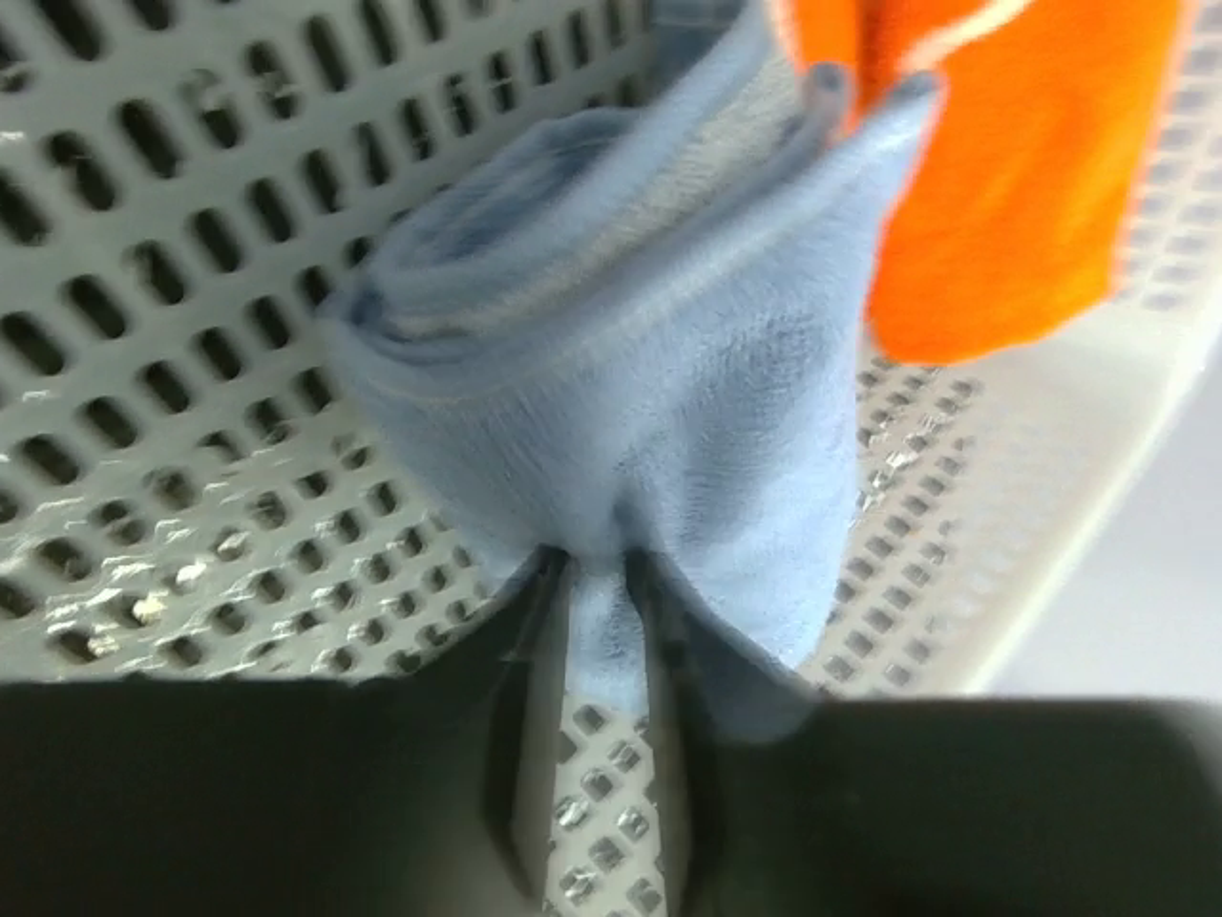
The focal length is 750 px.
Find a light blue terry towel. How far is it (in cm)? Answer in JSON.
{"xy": [600, 342], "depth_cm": 12.2}
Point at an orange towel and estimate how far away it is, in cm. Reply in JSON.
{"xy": [999, 249], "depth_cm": 19.5}
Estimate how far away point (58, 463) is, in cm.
11.6
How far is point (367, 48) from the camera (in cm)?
11.8
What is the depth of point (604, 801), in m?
0.203
